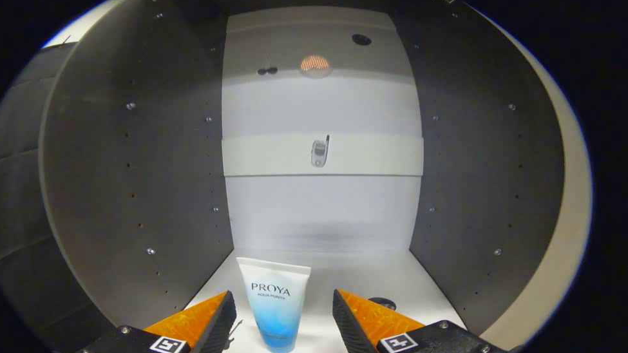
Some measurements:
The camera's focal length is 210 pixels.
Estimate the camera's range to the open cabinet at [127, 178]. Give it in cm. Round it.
14

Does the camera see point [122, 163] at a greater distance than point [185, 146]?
no

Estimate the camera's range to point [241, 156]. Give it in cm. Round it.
35

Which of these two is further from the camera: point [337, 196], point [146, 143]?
point [337, 196]

